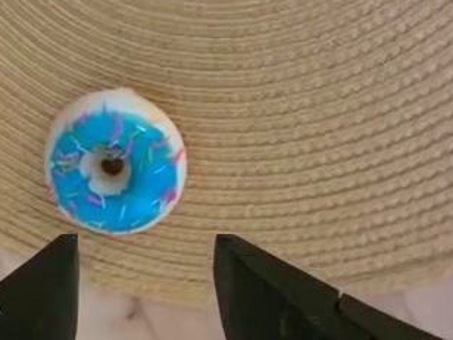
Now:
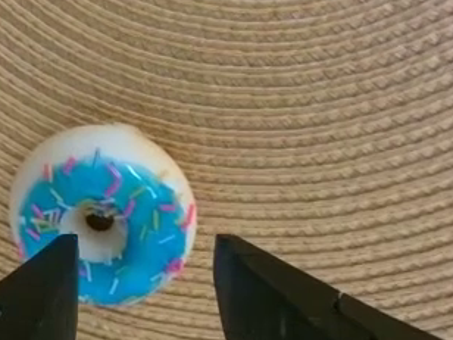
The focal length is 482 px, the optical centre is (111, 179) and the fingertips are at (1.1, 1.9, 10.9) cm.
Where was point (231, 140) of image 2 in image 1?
[200, 96]
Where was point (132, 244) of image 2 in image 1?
[133, 177]
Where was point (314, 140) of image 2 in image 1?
[262, 96]
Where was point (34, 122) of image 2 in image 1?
[50, 82]
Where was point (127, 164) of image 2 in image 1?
[126, 114]
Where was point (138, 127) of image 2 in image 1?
[131, 87]
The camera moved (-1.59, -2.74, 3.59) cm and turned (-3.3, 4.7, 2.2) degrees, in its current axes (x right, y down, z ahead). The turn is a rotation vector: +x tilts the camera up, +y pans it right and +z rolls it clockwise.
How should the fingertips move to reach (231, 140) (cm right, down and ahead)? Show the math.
In image 1: (200, 96)
Lens distortion: small
Without the rotation = (200, 96) rotated by (3.3, -4.7, -2.2) degrees = (157, 66)
Parallax in x = 157 − 231 = -74 px
Pixels from centre = 157 − 111 = 46 px
Depth = (focal length × move right − pixels from centre × move ahead) / parallax = (482 × (-1.59) − 46 × 3.59) / (-74) = (-766.38 − 165.14) / (-74) = -931.52 / (-74) = 12.6 cm
Right of the camera = (x − centre x) × depth / focal length = (231 − 111) × 12.6 / 482 = 3.1 cm
Down from the camera = (y − centre y) × depth / focal length = (140 − 179) × 12.6 / 482 = -1.0 cm
Offset = (right, down, depth) − fingertips = (3.1, -1.0, 12.6) − (1.1, 1.9, 10.9) = (2.0, -2.9, 1.7) cm
Would the fingertips close on that exact spot? no
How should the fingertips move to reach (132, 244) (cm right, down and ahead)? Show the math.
In image 1: (133, 177)
Lens distortion: small
Without the rotation = (133, 177) rotated by (3.3, -4.7, -2.2) degrees = (93, 149)
Parallax in y = 149 − 244 = -95 px
Pixels from centre = 149 − 179 = -30 px
Depth = (focal length × move down − pixels from centre × move ahead) / parallax = (482 × (-2.74) − (-30) × 3.59) / (-95) = (-1320.68 − (-107.7)) / (-95) = -1212.98 / (-95) = 12.8 cm
Right of the camera = (x − centre x) × depth / focal length = (132 − 111) × 12.8 / 482 = 0.6 cm
Down from the camera = (y − centre y) × depth / focal length = (244 − 179) × 12.8 / 482 = 1.7 cm
Offset = (right, down, depth) − fingertips = (0.6, 1.7, 12.8) − (1.1, 1.9, 10.9) = (-0.5, -0.2, 1.9) cm
Would the fingertips close on that exact spot? no
